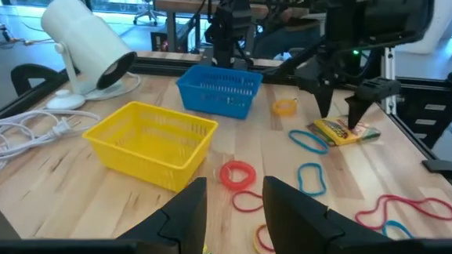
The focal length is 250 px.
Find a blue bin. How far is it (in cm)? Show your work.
Pixel: (205, 92)
Edges: (176, 83), (253, 97)
Size in the image = √((253 − 176)² + (97 − 83)²) = 78 px
Actual size ≈ 14.7 cm
Distance from the camera = focal length × actual size / size in the image = 250 × 14.7 / 78 = 47.1 cm
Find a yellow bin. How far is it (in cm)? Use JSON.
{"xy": [151, 139], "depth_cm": 41.7}
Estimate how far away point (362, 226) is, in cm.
6.4
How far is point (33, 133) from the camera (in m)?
0.405
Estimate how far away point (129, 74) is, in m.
0.639
